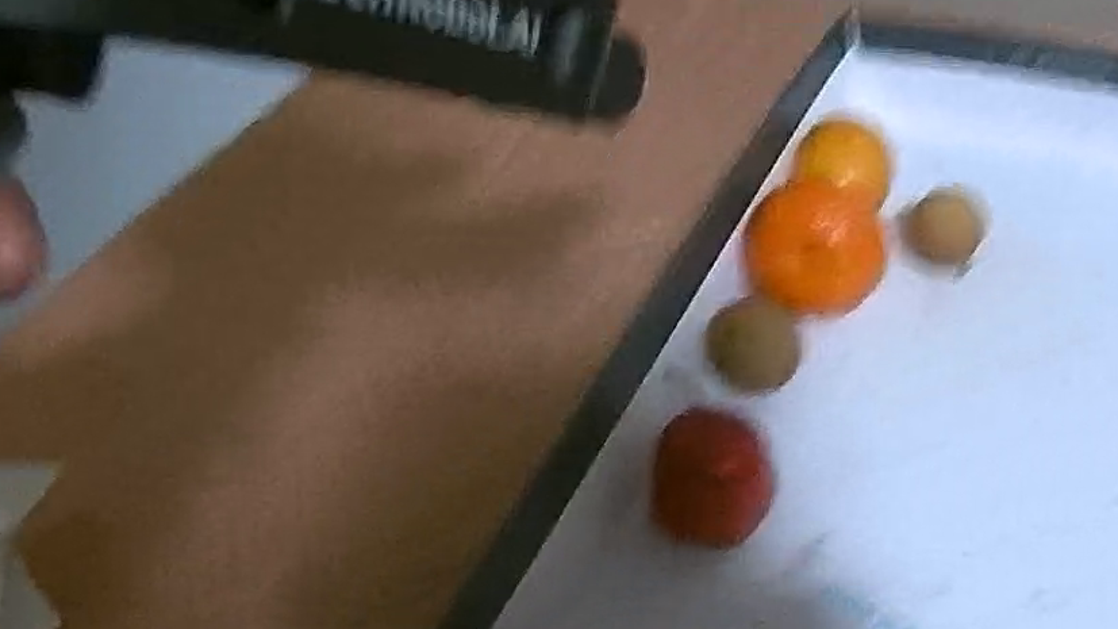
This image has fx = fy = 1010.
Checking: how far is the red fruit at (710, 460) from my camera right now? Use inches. It's 8.7 inches away.
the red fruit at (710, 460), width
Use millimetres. I'd estimate 28 millimetres.
